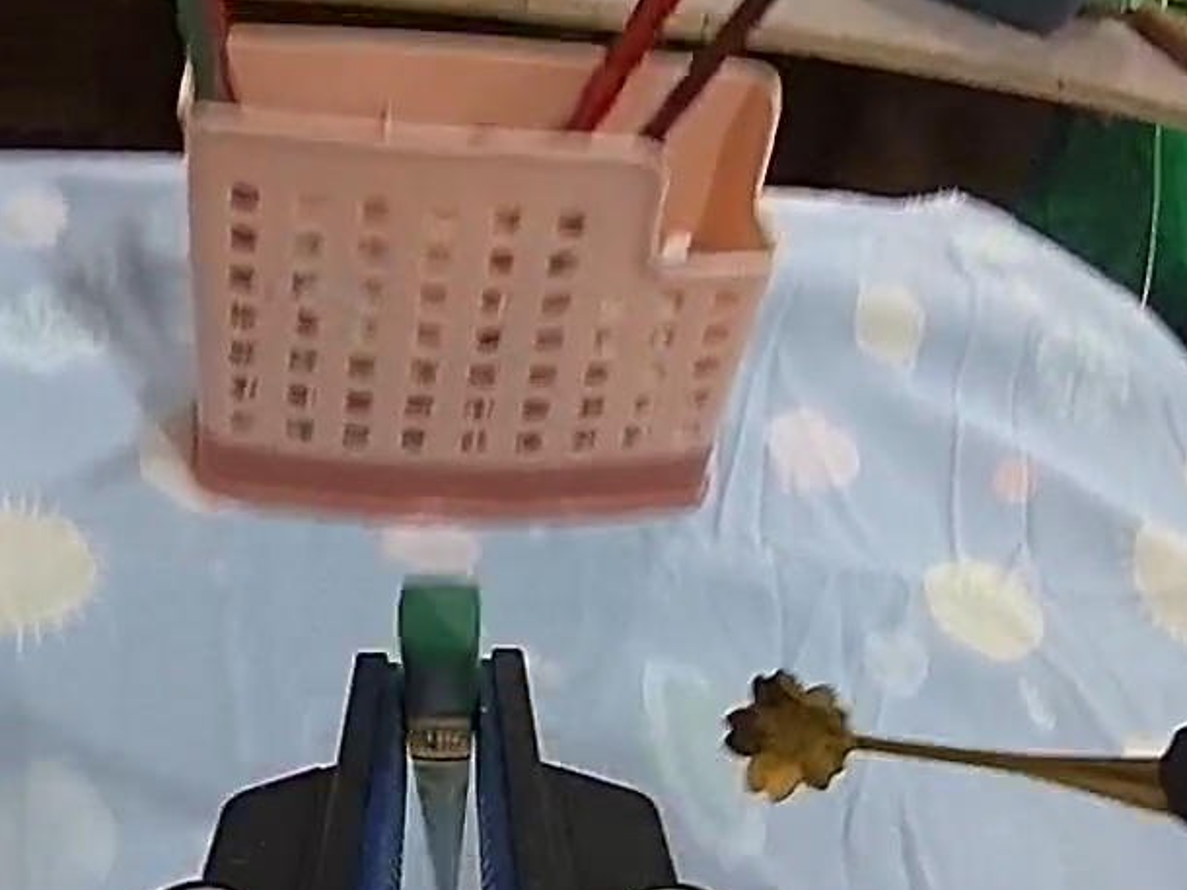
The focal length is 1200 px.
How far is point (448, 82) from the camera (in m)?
0.38
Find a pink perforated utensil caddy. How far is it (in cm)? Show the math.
Pixel: (452, 310)
Opposite edges: (192, 264), (763, 293)
Size in the image = √((763 − 192)² + (293 − 264)²) = 572 px
Real size ≈ 17.9 cm
Distance from the camera = focal length × real size ÷ size in the image = 1200 × 17.9 ÷ 572 = 37.6 cm
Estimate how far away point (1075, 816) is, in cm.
33.7
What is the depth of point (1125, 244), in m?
0.95
